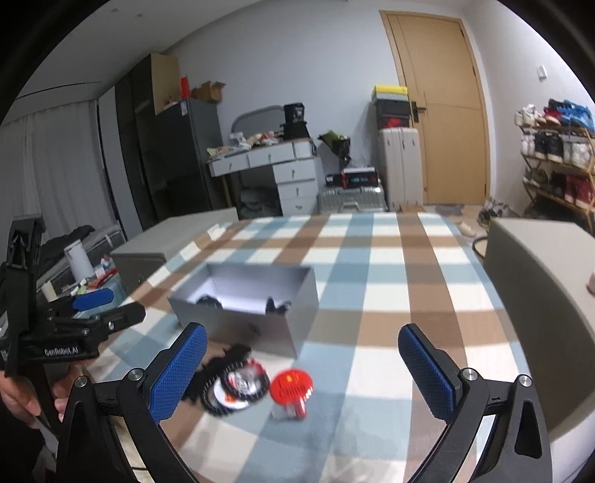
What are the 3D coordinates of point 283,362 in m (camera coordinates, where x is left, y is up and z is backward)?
(0.022, -0.115, -0.233)

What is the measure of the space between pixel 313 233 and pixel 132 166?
2783 mm

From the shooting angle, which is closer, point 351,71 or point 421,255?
point 421,255

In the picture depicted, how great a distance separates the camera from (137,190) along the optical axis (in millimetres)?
2181

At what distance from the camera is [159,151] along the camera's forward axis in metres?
1.886

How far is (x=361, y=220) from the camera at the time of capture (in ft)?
1.949

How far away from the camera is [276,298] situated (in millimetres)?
330

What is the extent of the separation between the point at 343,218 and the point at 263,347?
0.471m

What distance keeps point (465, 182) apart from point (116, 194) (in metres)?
4.184

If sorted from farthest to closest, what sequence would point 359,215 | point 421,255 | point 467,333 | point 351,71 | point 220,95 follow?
point 220,95
point 351,71
point 359,215
point 421,255
point 467,333

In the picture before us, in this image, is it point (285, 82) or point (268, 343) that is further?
point (285, 82)

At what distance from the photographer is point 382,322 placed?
262mm

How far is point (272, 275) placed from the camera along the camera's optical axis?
0.312 meters

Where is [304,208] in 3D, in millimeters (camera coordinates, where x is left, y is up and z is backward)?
(-4, 405, -1865)

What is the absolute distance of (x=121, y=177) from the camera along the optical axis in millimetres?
2120

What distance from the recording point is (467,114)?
1451 millimetres

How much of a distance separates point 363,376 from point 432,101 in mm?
2352

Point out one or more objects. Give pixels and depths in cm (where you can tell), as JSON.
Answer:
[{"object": "box", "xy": [257, 327], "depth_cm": 22.9}, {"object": "bracelet", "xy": [236, 386]}, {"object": "round red badge", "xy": [291, 385], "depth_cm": 19.7}, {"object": "clip", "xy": [223, 359], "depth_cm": 21.9}]
